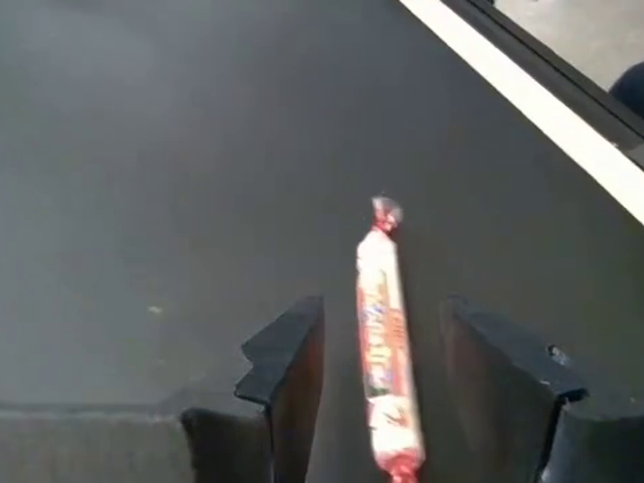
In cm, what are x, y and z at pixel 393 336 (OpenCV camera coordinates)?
(2.0, 2.7, 12.1)

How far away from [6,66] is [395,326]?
27.3 cm

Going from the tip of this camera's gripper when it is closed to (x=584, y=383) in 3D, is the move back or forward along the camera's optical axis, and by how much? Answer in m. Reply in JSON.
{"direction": "back", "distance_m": 0.047}

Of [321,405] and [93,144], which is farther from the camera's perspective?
[93,144]

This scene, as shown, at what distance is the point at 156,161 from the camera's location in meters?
0.19

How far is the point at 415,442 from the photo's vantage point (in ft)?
0.35

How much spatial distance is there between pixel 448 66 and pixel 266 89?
0.09 m

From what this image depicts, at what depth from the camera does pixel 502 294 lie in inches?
5.22

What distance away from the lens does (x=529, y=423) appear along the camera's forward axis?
0.210 feet

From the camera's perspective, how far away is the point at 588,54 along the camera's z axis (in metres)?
1.42

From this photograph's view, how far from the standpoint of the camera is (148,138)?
0.660 ft

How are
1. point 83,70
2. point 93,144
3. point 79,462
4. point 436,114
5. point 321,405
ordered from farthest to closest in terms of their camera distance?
1. point 83,70
2. point 93,144
3. point 436,114
4. point 321,405
5. point 79,462

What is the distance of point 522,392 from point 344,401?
6.6 cm

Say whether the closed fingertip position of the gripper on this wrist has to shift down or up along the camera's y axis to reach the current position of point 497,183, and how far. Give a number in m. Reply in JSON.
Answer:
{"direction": "up", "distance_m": 0.042}

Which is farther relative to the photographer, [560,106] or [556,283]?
[560,106]

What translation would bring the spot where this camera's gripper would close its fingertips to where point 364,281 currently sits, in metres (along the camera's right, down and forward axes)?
(-0.002, -0.008, 0.024)

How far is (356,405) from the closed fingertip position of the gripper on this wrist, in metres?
0.03

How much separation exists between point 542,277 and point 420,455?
0.222 ft

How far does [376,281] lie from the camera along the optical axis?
132 millimetres

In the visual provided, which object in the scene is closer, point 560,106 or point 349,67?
point 560,106

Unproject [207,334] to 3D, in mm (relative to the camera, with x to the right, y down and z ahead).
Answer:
(-37, 30, 142)

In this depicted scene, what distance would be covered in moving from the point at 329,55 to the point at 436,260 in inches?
5.01

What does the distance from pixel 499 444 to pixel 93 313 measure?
0.448ft

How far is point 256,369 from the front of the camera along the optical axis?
0.224 ft

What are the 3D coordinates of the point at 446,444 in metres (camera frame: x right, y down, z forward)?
(0.033, 0.054, 0.112)

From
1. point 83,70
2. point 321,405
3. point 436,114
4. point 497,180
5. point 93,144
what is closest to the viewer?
point 321,405

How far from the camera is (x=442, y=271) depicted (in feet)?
0.46
